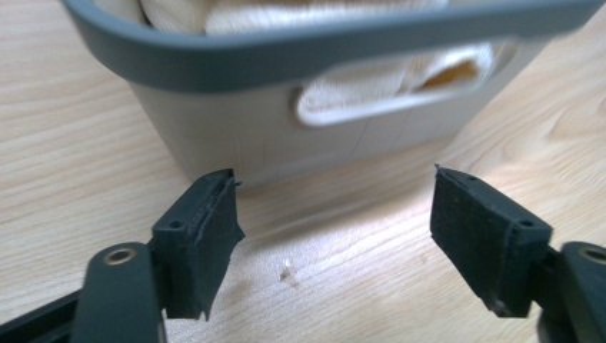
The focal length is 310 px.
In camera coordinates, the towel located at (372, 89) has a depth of 11.1 centimetres.
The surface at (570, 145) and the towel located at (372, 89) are 15.6 centimetres apart.
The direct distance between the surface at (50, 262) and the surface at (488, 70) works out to 19.4 centimetres.
